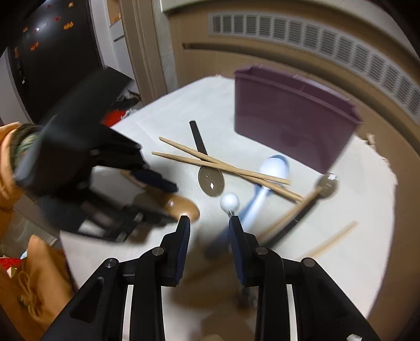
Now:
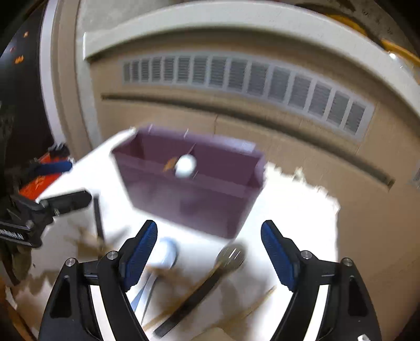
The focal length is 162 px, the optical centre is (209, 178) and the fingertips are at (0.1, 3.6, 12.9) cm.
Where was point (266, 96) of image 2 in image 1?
[351, 65]
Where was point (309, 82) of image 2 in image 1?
[383, 62]
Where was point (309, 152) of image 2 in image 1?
[380, 122]
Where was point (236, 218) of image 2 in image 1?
[332, 155]
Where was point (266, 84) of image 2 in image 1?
[351, 55]
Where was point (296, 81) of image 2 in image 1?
[374, 59]
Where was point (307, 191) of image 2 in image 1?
[376, 158]
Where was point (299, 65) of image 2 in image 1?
[376, 47]
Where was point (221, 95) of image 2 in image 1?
[314, 55]
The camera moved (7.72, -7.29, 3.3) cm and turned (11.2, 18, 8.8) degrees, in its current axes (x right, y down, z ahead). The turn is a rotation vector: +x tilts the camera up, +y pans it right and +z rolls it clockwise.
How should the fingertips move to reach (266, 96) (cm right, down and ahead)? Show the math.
Match in image 1: (351, 65)
Lens distortion: too large to triangulate
Depth by eye: about 24.4 cm
Right of the camera: about 10.1 cm
Down from the camera: about -14.3 cm
Offset = (right, down, depth) - fingertips = (10.1, -14.3, 24.4) - (0.1, 3.6, 12.9) = (10.0, -17.9, 11.5) cm
Between the fingers? no
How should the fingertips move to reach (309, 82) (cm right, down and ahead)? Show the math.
Match in image 1: (383, 62)
Lens distortion: too large to triangulate
Depth by eye: about 19.3 cm
Right of the camera: about 16.4 cm
Down from the camera: about -15.8 cm
Offset = (right, down, depth) - fingertips = (16.4, -15.8, 19.3) - (0.1, 3.6, 12.9) = (16.3, -19.4, 6.4) cm
Between the fingers? no
